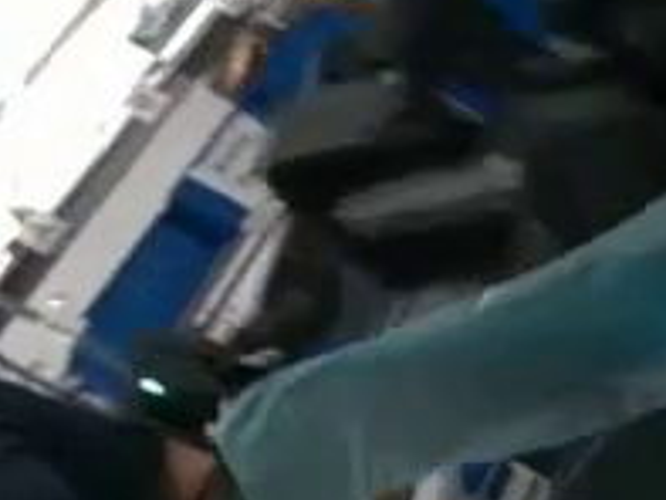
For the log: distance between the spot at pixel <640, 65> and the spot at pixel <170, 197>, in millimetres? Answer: 3333 millimetres
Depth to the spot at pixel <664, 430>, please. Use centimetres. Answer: About 8.4 centimetres.
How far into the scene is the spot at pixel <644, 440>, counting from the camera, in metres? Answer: 0.083 metres from the camera.
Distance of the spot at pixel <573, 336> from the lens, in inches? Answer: It's about 4.1 inches away.
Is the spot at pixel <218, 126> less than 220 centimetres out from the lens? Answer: no
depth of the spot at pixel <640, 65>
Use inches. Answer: I'd say 7.1 inches.
